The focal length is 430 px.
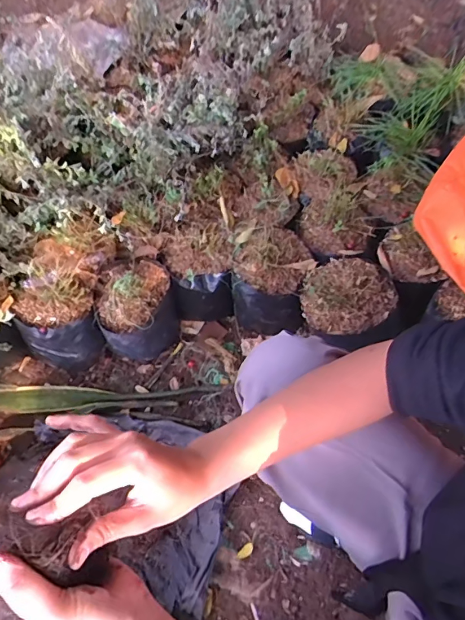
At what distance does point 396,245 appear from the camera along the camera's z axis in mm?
754

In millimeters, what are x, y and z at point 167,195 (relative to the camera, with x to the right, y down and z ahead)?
(-124, -220, 826)

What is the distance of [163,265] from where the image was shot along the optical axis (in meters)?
0.813

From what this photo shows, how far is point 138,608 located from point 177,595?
0.436 meters

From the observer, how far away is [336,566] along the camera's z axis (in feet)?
2.170

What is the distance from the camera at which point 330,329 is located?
0.720 metres

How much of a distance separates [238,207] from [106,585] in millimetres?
702

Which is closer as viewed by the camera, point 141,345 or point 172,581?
point 172,581

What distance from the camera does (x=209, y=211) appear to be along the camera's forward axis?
87.1 cm

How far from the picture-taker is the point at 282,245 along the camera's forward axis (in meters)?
0.773

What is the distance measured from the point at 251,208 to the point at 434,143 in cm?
39.3

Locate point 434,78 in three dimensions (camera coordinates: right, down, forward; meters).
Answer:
(0.412, -0.471, 0.878)

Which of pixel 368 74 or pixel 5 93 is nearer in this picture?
pixel 5 93

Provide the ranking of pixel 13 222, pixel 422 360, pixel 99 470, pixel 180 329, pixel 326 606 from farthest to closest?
pixel 180 329, pixel 13 222, pixel 326 606, pixel 422 360, pixel 99 470

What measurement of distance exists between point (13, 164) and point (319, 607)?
0.888 metres

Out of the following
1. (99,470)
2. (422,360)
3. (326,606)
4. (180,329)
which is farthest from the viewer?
(180,329)

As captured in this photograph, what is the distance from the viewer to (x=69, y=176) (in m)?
0.811

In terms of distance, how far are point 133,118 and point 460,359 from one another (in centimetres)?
83.8

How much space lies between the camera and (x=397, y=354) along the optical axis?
1.227 ft

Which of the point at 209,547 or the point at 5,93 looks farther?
the point at 5,93

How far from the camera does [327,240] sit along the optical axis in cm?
78.3

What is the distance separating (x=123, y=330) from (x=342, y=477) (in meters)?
0.462

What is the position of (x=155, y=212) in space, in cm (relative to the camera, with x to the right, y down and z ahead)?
(-14.8, -18.7, 82.8)
